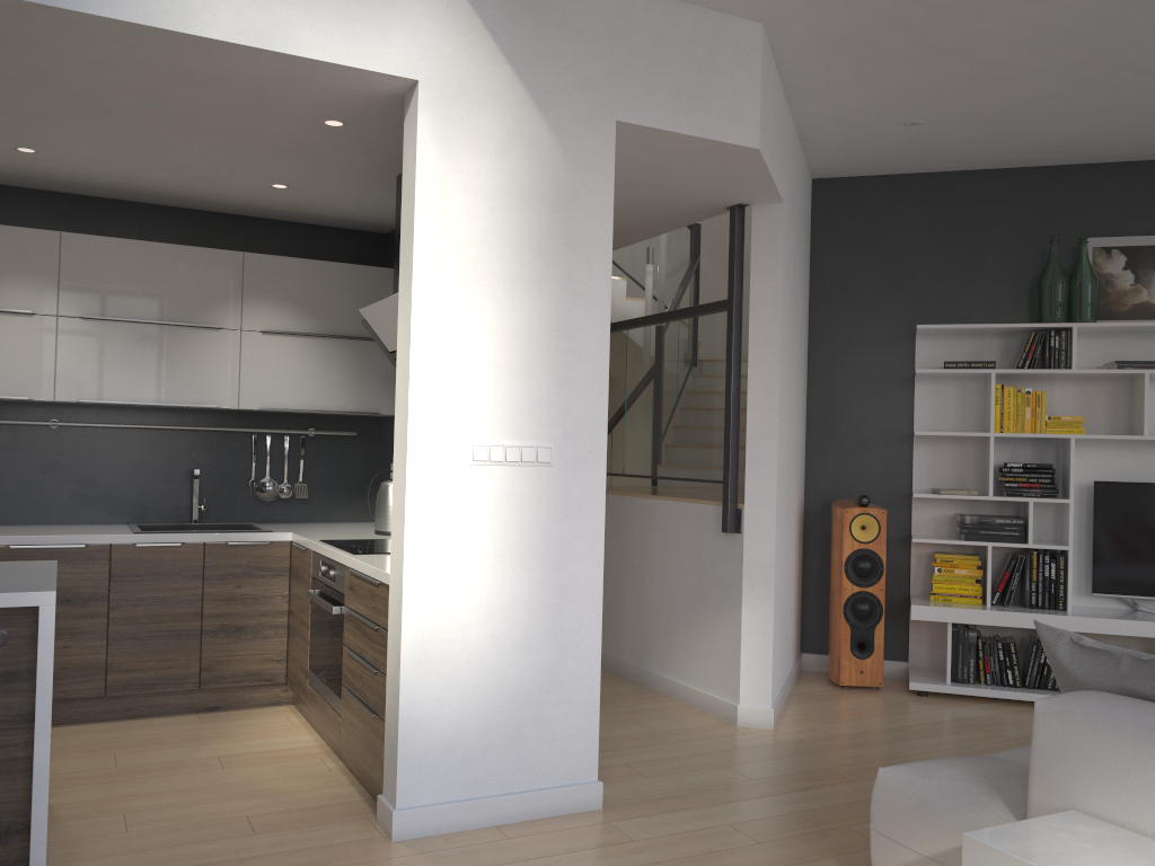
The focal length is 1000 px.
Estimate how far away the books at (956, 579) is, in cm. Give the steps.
Opposite edges: (932, 579), (980, 580)
True span ≈ 27.3 cm
Apparent span = √((980 − 932)² + (580 − 579)²) = 48 px
Depth = focal length × true span / apparent span = 1000 × 27.3 / 48 = 568.8 cm
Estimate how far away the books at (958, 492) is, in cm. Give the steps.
Opposite edges: (931, 491), (978, 492)
True span ≈ 26.7 cm
Apparent span = √((978 − 931)² + (492 − 491)²) = 47 px
Depth = focal length × true span / apparent span = 1000 × 26.7 / 47 = 568.1 cm
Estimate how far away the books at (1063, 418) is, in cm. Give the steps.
Opposite edges: (1046, 418), (1083, 419)
True span ≈ 20.5 cm
Apparent span = √((1083 − 1046)² + (419 − 418)²) = 37 px
Depth = focal length × true span / apparent span = 1000 × 20.5 / 37 = 554.1 cm
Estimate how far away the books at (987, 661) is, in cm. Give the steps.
Opposite edges: (984, 637), (990, 685)
True span ≈ 26.9 cm
Apparent span = √((990 − 984)² + (685 − 637)²) = 48 px
Depth = focal length × true span / apparent span = 1000 × 26.9 / 48 = 560.4 cm
